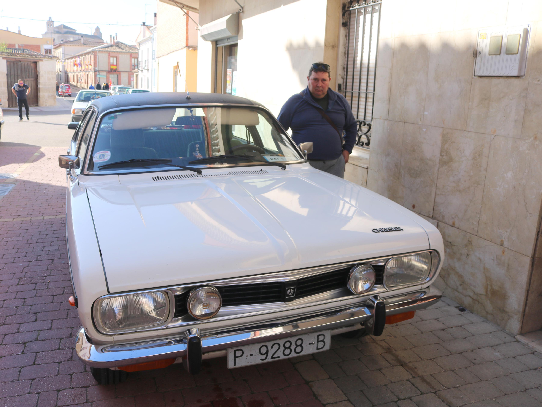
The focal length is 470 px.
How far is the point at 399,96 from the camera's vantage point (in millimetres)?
5069

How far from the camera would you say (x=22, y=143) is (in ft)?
45.8

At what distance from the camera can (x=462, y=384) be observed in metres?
3.16

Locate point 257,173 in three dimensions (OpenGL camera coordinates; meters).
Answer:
(-0.11, 0.23, -3.74)

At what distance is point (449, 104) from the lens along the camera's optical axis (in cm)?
441

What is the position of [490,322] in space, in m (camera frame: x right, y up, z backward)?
(1.86, -1.01, -4.08)

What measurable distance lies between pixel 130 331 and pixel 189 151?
1774mm

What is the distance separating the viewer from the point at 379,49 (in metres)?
5.39

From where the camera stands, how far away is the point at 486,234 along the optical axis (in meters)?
4.08

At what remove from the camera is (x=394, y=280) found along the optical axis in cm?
286

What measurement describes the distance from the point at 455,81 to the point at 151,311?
3.43m

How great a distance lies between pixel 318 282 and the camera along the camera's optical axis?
2.65m

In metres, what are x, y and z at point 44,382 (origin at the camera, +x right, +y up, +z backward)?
(-1.42, -1.12, -2.93)

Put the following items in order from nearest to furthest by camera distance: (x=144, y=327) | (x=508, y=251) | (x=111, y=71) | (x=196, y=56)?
(x=144, y=327) < (x=508, y=251) < (x=196, y=56) < (x=111, y=71)

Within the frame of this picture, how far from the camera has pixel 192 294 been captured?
2.32 m

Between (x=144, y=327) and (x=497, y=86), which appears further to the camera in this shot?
(x=497, y=86)

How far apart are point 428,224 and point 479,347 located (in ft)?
4.29

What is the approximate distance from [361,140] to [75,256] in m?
4.93

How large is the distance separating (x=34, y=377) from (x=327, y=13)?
232 inches

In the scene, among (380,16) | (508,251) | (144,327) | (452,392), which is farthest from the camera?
(380,16)

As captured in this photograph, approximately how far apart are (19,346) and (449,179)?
384cm

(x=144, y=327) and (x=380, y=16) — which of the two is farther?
(x=380, y=16)
